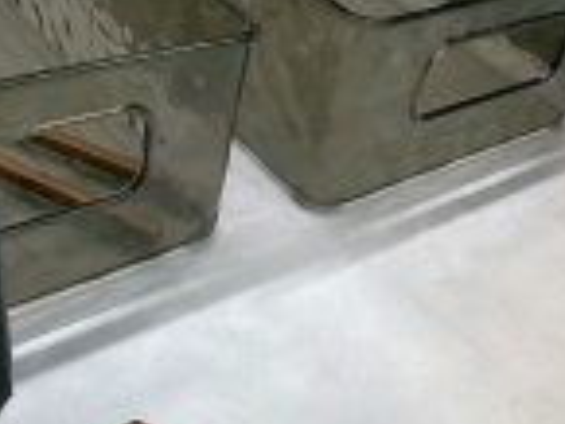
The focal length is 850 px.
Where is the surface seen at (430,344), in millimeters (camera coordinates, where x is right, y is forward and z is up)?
(45, 259, -40)

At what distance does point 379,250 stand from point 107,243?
0.094 metres

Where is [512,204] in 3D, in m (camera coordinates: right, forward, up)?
(0.088, 0.322, 0.003)

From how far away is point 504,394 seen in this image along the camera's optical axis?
248 millimetres

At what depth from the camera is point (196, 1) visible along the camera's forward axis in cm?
24.9

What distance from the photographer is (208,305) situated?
25.5 cm

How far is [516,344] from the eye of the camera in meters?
0.265

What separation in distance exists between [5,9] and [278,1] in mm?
152

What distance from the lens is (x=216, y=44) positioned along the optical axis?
222 millimetres

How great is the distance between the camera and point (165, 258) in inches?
10.48

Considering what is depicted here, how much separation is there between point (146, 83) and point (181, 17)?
0.051 meters

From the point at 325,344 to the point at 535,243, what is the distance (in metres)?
0.100

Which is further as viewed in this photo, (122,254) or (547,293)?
(547,293)

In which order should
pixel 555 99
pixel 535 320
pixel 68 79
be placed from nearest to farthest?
pixel 68 79 < pixel 535 320 < pixel 555 99

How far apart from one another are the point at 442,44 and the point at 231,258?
0.097 metres

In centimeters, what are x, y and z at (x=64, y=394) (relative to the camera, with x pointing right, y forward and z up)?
(-5.7, 22.2, -4.7)

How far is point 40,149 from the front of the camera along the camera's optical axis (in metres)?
0.291

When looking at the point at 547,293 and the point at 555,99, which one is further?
the point at 555,99

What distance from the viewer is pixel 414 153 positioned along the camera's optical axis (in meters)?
0.308

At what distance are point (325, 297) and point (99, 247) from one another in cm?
7.1

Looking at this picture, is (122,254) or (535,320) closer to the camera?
(122,254)

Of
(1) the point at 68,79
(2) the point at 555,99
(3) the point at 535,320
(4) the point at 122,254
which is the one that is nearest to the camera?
(1) the point at 68,79

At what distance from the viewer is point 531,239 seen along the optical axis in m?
0.307
